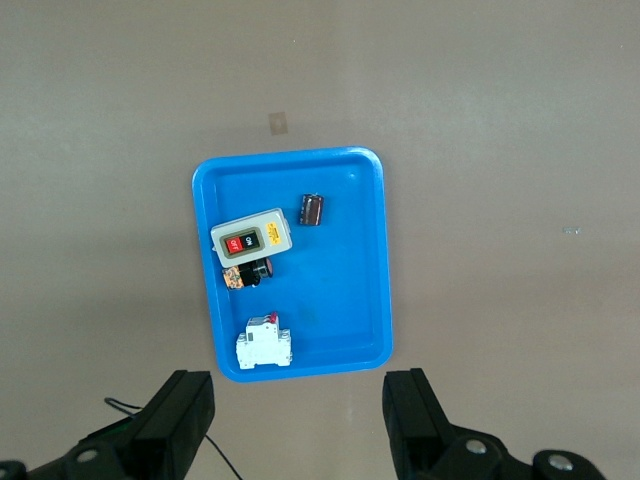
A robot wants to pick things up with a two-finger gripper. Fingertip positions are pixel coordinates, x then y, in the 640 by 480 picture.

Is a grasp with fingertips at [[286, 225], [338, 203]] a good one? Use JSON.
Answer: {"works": false, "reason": "blocked"}

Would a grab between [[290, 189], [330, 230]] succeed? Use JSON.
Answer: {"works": true}

